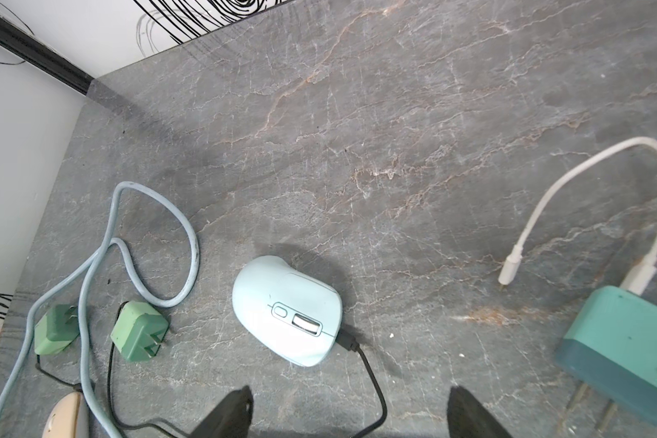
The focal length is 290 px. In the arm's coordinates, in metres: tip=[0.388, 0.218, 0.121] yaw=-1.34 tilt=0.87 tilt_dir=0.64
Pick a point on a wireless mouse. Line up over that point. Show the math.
Wireless mouse: pixel (288, 308)
Where the gripper would land: (421, 371)
Error right in the picture ~ -0.085 m
Error up in the picture ~ 0.039 m
Picture right, in the arm's axes = (cos(yaw), sin(yaw)) = (cos(-1.34), sin(-1.34)) = (0.229, -0.973)
Picture up, in the arm's axes = (-sin(yaw), cos(yaw)) = (0.973, 0.229)
Move = error right * picture right + error up * picture up = -0.085 * (0.229, -0.973) + 0.039 * (0.973, 0.229) = (0.018, 0.092) m
New position = tip + move = (0.388, 0.218) + (0.018, 0.092) = (0.406, 0.310) m
Distance to move = sqrt(0.018**2 + 0.092**2) = 0.094 m
Lined up already (within 0.02 m)? 0.094 >= 0.02, so no
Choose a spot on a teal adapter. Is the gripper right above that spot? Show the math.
Teal adapter: pixel (631, 348)
Where the gripper would land: (421, 371)
Error right in the picture ~ 0.104 m
Error up in the picture ~ 0.017 m
Picture right, in the arm's axes = (cos(yaw), sin(yaw)) = (cos(-1.34), sin(-1.34)) = (0.229, -0.973)
Picture up, in the arm's axes = (-sin(yaw), cos(yaw)) = (0.973, 0.229)
Move = error right * picture right + error up * picture up = 0.104 * (0.229, -0.973) + 0.017 * (0.973, 0.229) = (0.040, -0.097) m
New position = tip + move = (0.388, 0.218) + (0.040, -0.097) = (0.428, 0.121) m
Distance to move = sqrt(0.040**2 + (-0.097)**2) = 0.105 m
Lined up (within 0.02 m)? 0.105 >= 0.02, so no
